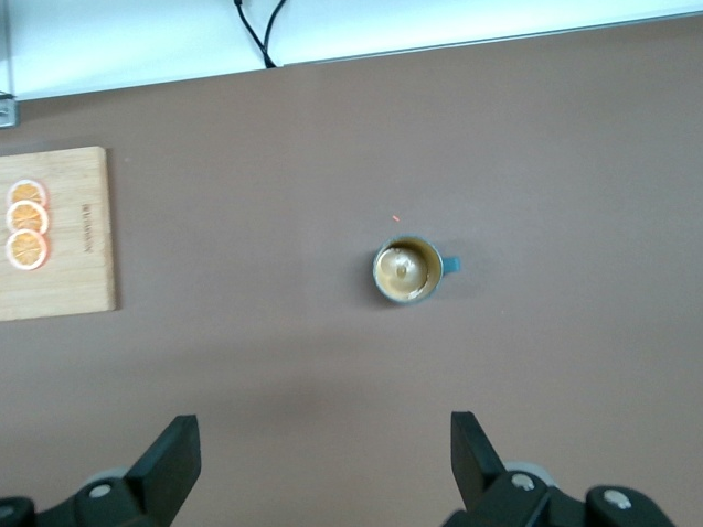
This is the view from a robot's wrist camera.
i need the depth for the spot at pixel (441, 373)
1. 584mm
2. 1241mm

1.

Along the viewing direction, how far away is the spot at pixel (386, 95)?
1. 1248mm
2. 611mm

2.

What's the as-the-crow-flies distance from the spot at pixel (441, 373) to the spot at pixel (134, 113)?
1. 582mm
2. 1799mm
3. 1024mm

1.

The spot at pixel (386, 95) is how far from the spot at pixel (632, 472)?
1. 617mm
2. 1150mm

1.

